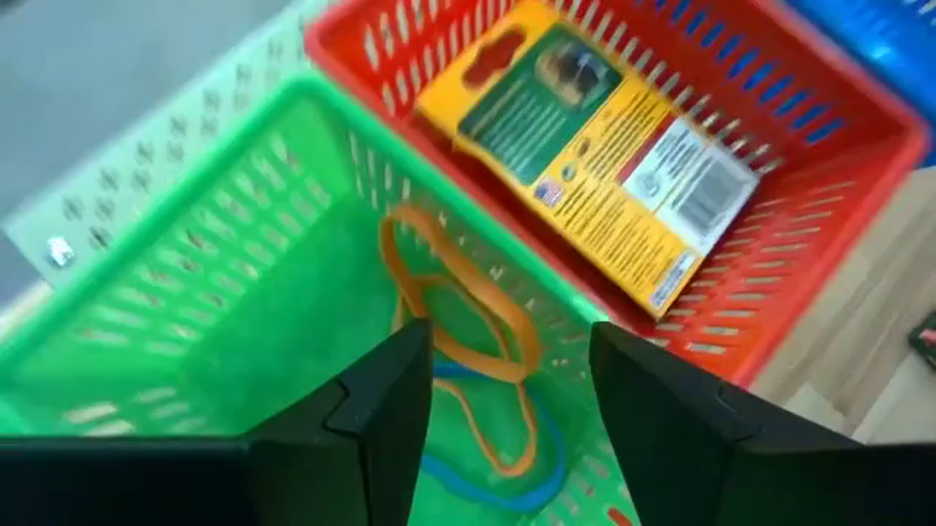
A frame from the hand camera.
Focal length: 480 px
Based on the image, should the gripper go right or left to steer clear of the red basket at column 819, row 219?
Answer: left
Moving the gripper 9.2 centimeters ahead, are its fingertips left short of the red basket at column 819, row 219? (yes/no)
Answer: no
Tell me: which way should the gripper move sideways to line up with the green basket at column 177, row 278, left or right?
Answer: left
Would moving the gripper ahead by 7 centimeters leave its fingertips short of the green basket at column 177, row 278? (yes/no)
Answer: no
